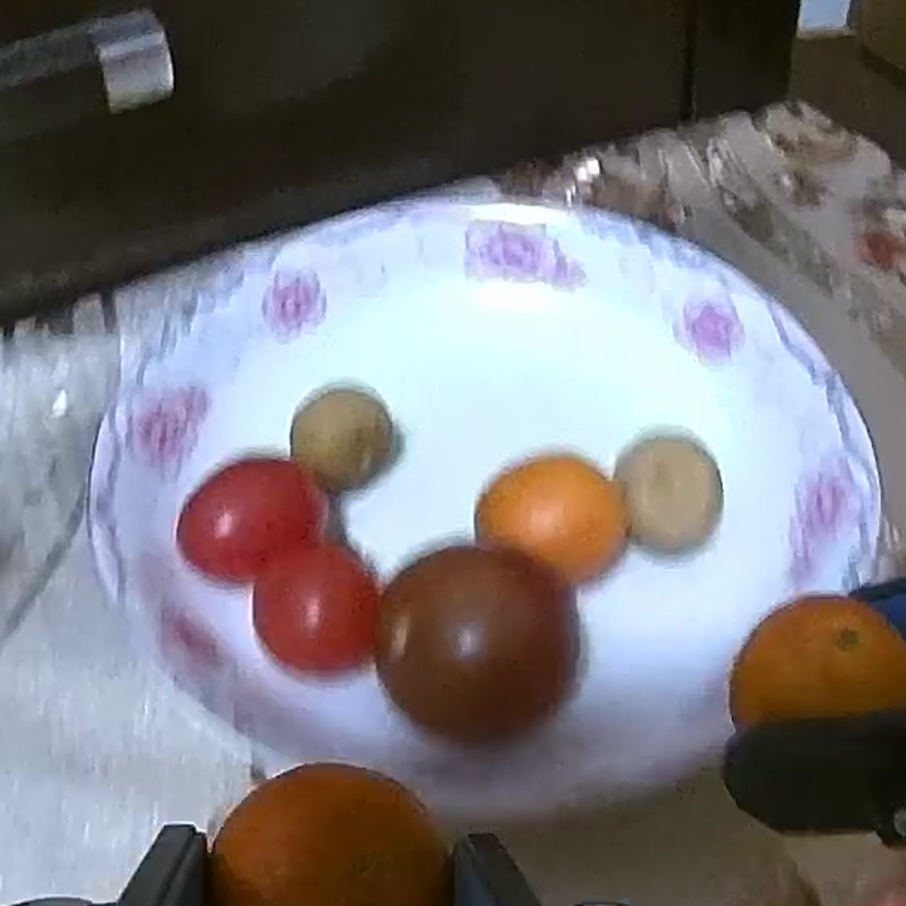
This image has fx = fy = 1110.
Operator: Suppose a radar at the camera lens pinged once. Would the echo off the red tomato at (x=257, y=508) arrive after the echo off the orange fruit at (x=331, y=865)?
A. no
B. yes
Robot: B. yes
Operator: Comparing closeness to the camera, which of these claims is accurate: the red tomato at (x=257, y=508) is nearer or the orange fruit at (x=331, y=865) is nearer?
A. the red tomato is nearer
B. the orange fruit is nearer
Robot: B. the orange fruit is nearer
